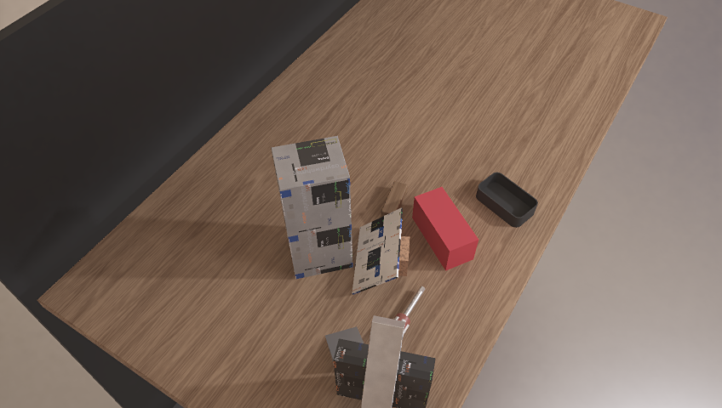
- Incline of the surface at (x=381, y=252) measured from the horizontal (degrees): 43
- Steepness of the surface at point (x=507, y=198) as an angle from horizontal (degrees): 0
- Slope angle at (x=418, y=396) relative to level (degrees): 90
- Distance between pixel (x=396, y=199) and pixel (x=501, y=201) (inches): 8
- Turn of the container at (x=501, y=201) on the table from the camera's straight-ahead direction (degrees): 41
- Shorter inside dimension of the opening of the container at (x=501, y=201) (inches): 2
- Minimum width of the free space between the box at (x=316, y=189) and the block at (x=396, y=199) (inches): 3
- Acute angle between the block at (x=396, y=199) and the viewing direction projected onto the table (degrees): 21
